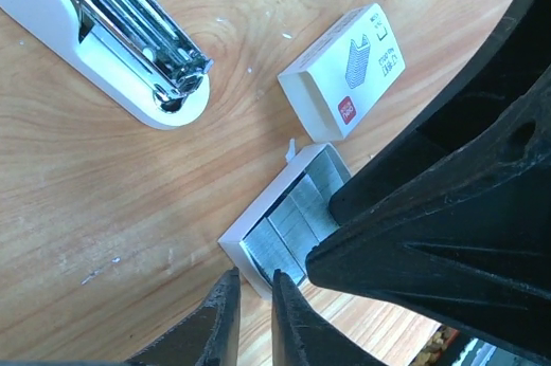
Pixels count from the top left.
(1) How far to the side of the end effector does the stapler lie? (Unit: centimeters) Use a full sentence.
Solution: The lateral offset of the stapler from the gripper fingertips is 4.1 cm left.
(2) How far forward must the end effector still travel before its fingertips come level with the stapler? (Unit: centimeters) Use a full sentence.
Solution: The along-axis distance from the fingertips to the stapler works out to 2.9 cm.
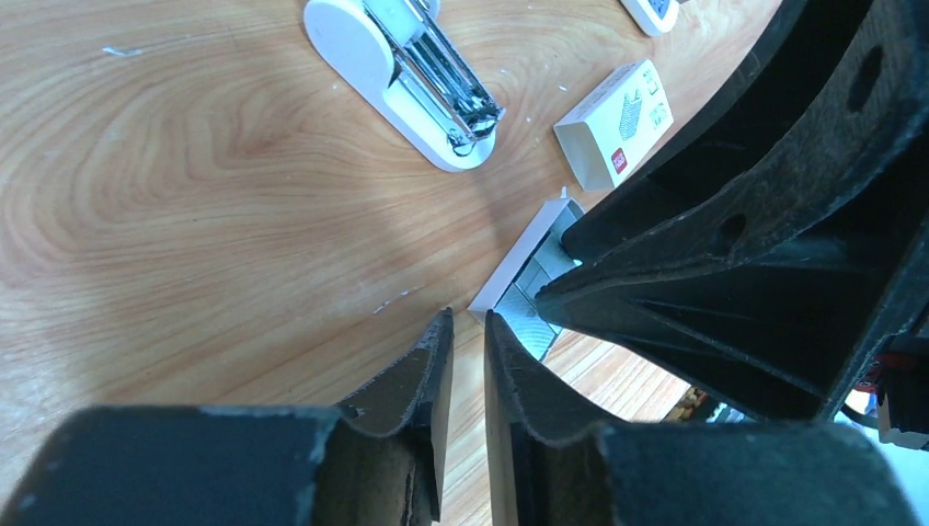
(3) How far to the side of the end effector does the stapler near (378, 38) lie? (Unit: centimeters) Use a full sentence.
Solution: The lateral offset of the stapler from the gripper fingertips is 2.2 cm left.
(4) How far forward must the end effector still travel before its fingertips come level with the stapler? (Unit: centimeters) Use a full sentence.
Solution: The along-axis distance from the fingertips to the stapler works out to 3.5 cm.
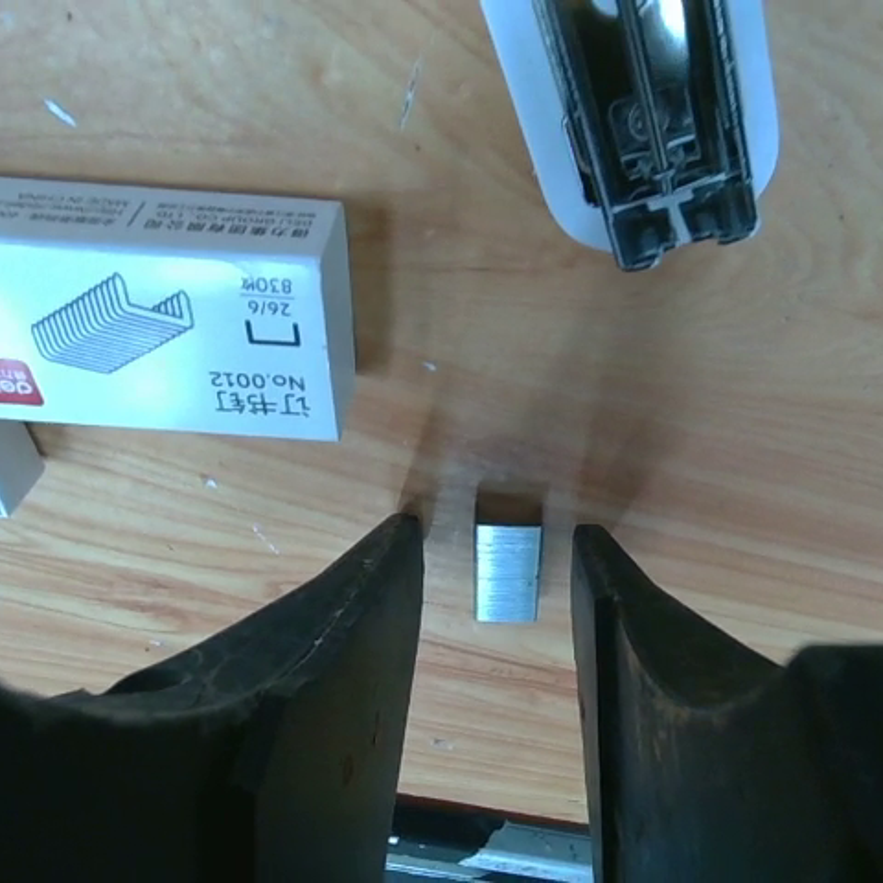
(5) How far to the side of the end effector does the stapler lie? (Unit: centimeters) Use a full sentence.
Solution: The lateral offset of the stapler from the gripper fingertips is 1.6 cm right.
